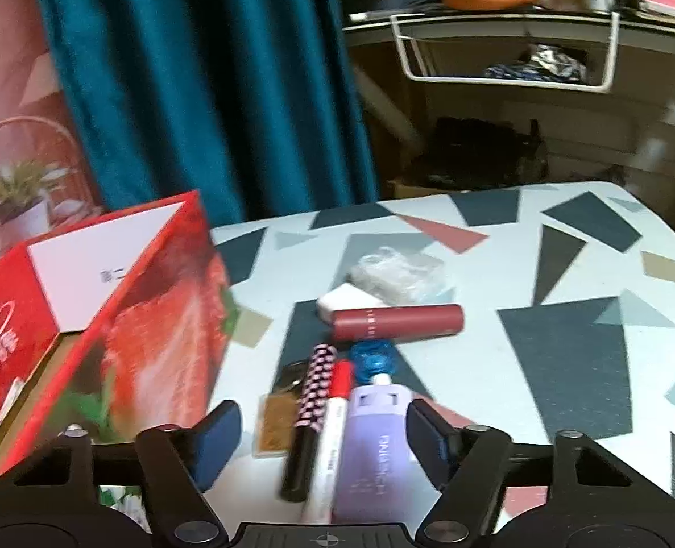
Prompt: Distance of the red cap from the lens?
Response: 29.3 centimeters

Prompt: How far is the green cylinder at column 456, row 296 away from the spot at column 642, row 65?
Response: Not in view

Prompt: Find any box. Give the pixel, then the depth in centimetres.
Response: column 58, row 343, 39.7 centimeters

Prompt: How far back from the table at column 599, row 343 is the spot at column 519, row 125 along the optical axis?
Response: 74.7 centimeters

